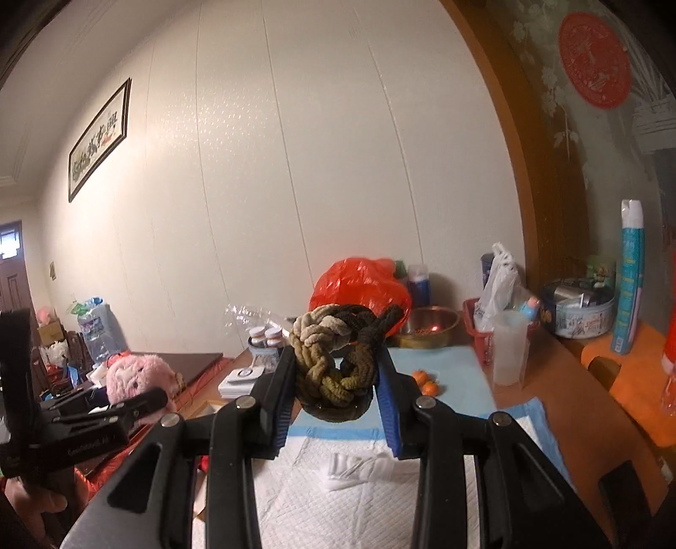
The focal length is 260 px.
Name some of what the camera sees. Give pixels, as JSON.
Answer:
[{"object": "tall spray can", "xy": [630, 281]}, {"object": "knotted rope toy", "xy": [338, 359]}]

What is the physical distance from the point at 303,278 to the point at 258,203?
0.33 metres

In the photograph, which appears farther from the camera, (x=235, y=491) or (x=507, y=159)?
(x=507, y=159)

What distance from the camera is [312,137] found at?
2.656 feet

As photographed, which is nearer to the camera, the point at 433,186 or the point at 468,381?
the point at 468,381

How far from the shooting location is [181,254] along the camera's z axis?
1.05 m

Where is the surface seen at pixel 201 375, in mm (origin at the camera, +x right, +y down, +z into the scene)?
(-548, 368, 920)

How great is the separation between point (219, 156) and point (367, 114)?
1.989 ft

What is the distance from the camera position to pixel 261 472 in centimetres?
35.0

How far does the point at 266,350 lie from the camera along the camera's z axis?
2.355 feet

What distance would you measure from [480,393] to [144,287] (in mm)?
1554

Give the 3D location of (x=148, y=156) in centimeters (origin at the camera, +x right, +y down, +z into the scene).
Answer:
(-97.5, -66.8, 96.7)

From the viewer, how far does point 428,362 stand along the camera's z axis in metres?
0.58

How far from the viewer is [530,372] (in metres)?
0.43

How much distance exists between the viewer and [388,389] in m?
0.09

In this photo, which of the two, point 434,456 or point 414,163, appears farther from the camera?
point 414,163

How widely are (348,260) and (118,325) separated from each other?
1.72 m

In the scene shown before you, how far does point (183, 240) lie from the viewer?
1028 mm
